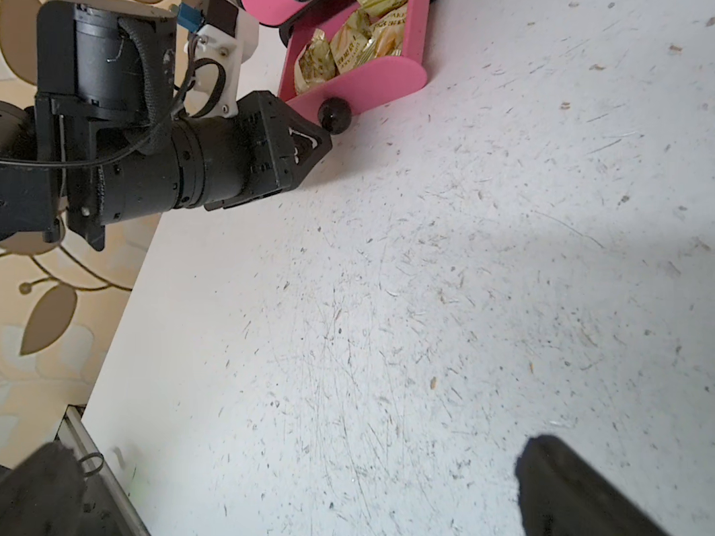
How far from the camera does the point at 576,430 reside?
0.729 feet

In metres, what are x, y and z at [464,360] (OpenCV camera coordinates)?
(0.056, 0.045, 0.266)

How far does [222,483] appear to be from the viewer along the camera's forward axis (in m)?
0.372

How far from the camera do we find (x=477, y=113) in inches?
12.38

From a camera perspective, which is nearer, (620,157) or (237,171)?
(620,157)

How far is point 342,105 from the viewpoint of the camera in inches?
15.07

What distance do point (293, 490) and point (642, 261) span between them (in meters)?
0.241

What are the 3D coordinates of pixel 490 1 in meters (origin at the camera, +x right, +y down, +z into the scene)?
(0.098, -0.188, 0.340)

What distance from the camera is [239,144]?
1.005 ft

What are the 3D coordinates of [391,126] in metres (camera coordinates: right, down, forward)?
(0.027, -0.110, 0.370)

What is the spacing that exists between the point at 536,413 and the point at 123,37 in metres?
0.260

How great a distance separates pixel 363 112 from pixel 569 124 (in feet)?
0.605

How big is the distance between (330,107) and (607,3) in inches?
7.86

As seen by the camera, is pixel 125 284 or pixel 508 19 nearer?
pixel 508 19

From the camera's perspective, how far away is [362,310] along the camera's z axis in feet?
1.076

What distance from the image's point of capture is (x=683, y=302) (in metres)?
0.210

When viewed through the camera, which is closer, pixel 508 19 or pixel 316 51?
pixel 508 19

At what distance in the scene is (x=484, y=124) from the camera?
307mm

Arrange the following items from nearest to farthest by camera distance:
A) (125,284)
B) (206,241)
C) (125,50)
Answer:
(125,50), (206,241), (125,284)

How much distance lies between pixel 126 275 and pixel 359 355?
1.868 ft

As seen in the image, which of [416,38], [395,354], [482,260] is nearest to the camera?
[482,260]

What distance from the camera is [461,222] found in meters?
0.295

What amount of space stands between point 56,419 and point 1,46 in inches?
21.50
